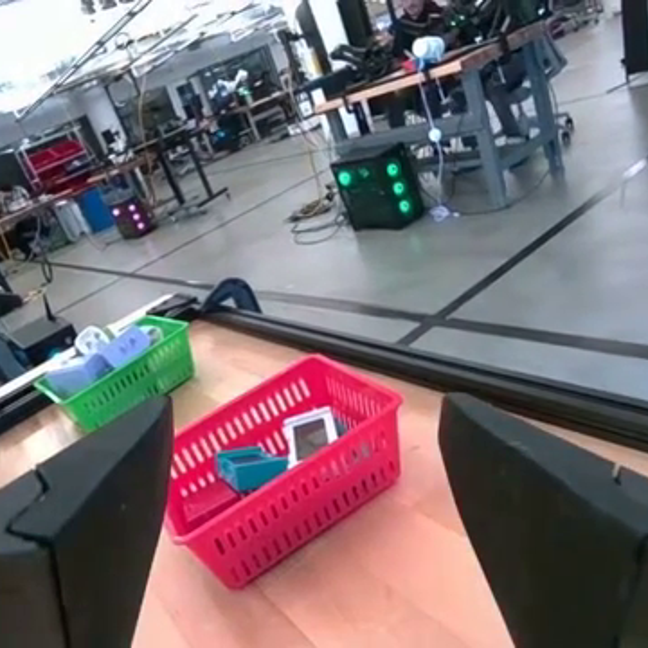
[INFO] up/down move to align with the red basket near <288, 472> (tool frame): down 5.2in
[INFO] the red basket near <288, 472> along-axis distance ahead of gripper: 6.8in
